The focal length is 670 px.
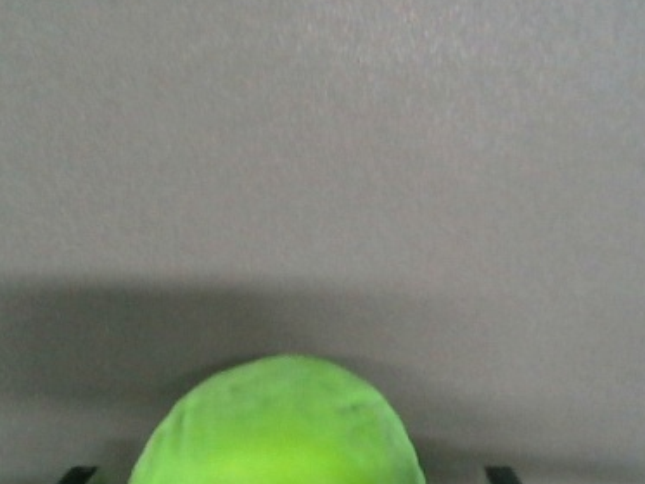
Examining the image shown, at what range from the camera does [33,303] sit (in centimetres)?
17.2

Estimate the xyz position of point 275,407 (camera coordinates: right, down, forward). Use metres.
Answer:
(-0.010, 0.034, 0.137)

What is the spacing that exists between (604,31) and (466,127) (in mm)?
42

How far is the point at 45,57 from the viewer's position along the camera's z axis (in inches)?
6.48

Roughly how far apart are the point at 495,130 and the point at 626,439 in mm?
92

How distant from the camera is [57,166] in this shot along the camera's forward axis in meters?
0.168

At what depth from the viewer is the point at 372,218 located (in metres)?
0.172

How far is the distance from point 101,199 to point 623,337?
0.141m

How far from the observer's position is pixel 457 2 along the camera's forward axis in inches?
6.52

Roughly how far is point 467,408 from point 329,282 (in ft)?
0.167

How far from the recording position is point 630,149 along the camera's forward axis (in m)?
0.171

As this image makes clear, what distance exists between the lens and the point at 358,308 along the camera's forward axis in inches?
6.87

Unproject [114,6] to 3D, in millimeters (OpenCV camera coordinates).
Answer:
(-51, -57, 163)

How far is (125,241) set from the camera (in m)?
0.171

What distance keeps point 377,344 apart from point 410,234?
30 mm

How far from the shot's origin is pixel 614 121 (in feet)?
0.559

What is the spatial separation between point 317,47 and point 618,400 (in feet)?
0.403

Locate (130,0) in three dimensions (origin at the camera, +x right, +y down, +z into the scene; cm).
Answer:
(-4.7, -5.9, 16.3)
